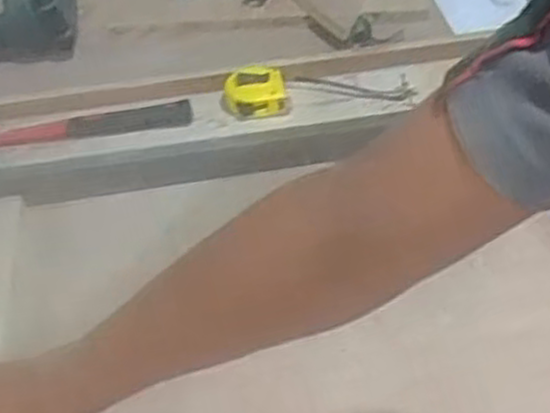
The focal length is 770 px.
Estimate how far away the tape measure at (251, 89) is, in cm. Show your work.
Opposite edges: (221, 98), (288, 98)
Physical size ~ 7.6 cm
Size in the image = 288 - 221 = 67 px
Depth = focal length * physical size / size in the image = 770 * 7.6 / 67 = 87.3 cm
